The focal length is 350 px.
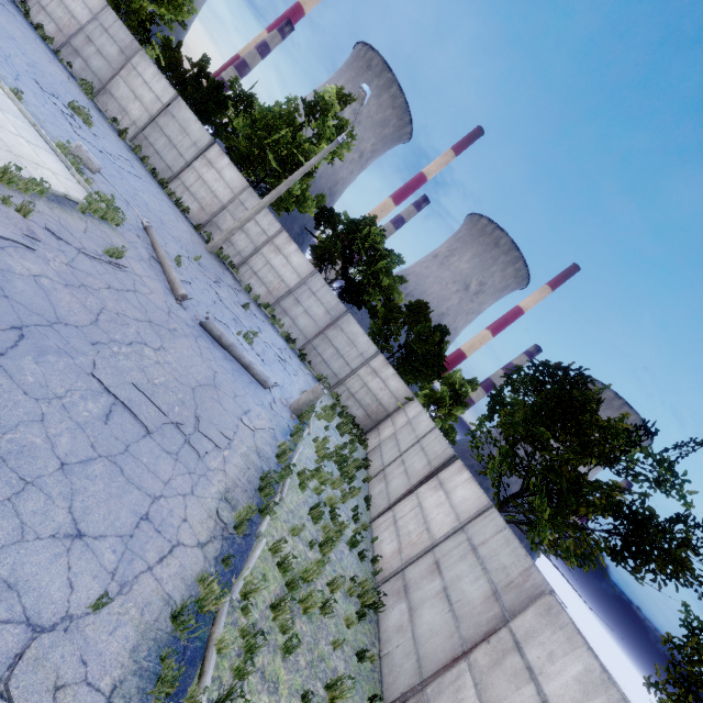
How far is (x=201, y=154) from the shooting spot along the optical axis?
19.0 meters

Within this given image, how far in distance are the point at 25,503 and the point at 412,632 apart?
23.7 feet

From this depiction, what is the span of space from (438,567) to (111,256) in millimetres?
11007

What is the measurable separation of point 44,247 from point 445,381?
62.1 ft

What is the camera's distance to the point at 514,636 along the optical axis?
5703 millimetres

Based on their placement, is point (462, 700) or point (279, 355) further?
point (279, 355)

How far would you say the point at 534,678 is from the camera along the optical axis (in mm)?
5055

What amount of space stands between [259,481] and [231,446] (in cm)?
101

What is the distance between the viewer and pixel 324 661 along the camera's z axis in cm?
589

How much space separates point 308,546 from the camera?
777 cm

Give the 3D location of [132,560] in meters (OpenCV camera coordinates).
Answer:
(-2.68, 2.56, 4.29)

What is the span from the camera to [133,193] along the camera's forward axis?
1388 cm

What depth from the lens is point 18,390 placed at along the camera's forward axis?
14.8ft

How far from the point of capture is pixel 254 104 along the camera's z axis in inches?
945

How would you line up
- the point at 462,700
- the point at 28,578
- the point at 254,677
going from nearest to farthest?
the point at 28,578
the point at 254,677
the point at 462,700

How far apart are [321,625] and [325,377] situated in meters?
13.9

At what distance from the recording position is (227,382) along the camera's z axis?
9.83m

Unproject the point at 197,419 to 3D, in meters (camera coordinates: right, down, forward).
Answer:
(-3.26, 1.43, 7.42)

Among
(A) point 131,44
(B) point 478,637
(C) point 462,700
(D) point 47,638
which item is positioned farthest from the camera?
(A) point 131,44

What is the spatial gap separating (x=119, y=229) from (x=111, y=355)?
6.04 m

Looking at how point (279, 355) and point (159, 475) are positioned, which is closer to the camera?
point (159, 475)

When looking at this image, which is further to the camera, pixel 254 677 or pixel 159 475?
pixel 159 475

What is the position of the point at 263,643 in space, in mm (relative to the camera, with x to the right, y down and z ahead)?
(-1198, 3951, 4762)
